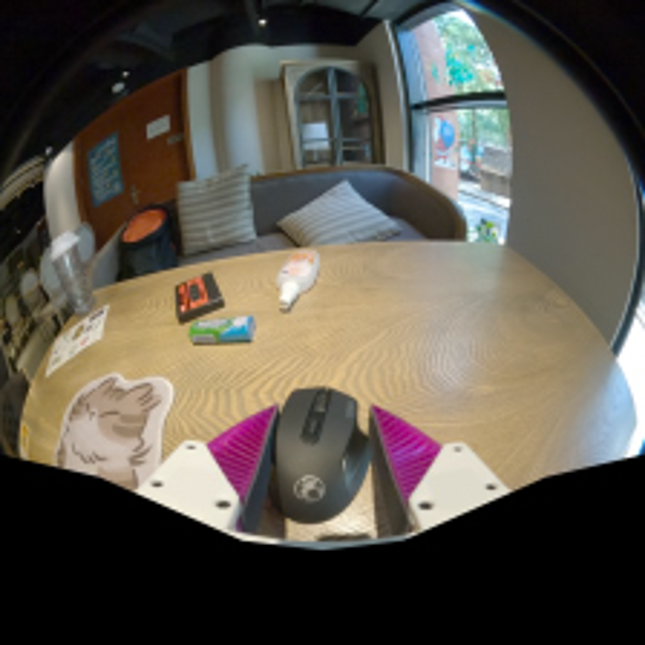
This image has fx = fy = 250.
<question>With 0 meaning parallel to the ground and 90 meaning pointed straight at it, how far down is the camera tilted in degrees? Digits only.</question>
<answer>38</answer>
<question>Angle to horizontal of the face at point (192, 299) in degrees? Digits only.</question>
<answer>1</answer>
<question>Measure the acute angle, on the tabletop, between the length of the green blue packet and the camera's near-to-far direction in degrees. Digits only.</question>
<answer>89</answer>
